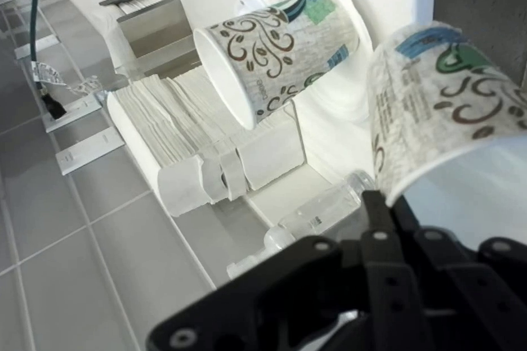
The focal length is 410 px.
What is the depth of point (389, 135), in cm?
17.2
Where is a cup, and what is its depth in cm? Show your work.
Location: (271, 49)
Edge pixels: (251, 12), (306, 86)
Apparent size = sqrt((306 - 251)**2 + (86 - 12)**2) = 92 px
Actual size ~ 6.9 cm
Depth = focal length * actual size / apparent size = 410 * 6.9 / 92 = 30.8 cm
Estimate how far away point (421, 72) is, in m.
0.182
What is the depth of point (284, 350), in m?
0.107
